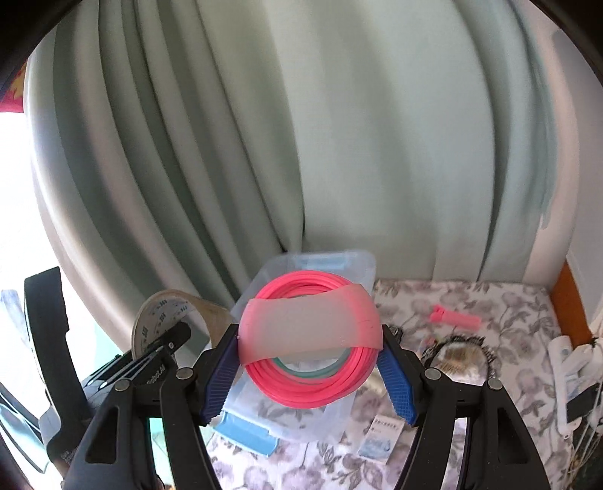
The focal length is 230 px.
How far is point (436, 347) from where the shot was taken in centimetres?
29.6

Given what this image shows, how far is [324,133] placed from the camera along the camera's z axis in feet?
1.035

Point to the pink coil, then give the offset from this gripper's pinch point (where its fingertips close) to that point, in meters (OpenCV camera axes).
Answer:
(313,339), offset (0.003, -0.005, -0.037)

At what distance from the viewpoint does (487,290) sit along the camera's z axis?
39.2 centimetres

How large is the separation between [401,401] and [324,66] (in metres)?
0.373

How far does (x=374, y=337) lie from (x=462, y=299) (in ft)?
1.453

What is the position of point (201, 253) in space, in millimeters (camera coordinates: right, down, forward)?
(-180, -18, 375)

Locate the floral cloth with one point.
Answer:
(509, 358)

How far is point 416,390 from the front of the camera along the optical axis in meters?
0.064

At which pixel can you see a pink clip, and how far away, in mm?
(456, 319), 363 mm

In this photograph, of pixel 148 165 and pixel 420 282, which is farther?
pixel 420 282

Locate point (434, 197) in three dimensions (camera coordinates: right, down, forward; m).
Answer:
(0.227, -0.115, 0.344)

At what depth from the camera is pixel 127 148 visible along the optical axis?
22.6 cm

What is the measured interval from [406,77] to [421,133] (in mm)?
92

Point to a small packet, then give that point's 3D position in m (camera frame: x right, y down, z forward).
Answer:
(381,434), at (0.109, 0.242, 0.249)

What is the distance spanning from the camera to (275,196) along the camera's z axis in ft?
1.469

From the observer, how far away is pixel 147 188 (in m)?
0.269

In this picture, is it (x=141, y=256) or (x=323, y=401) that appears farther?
(x=141, y=256)

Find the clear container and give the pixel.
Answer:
(362, 264)

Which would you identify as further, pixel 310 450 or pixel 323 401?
pixel 310 450

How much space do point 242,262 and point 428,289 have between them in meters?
0.410

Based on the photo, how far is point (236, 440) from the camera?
205 mm
